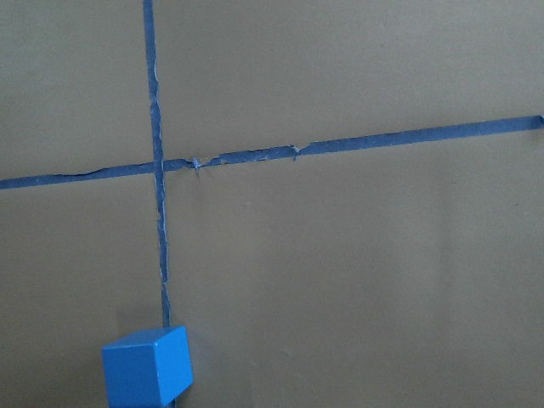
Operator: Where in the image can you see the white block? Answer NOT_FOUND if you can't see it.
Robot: NOT_FOUND
Operator: Estimate the camera's range to the blue block. Tell me briefly. Answer NOT_FOUND if you can't see it.
Robot: I'd say 295 mm.
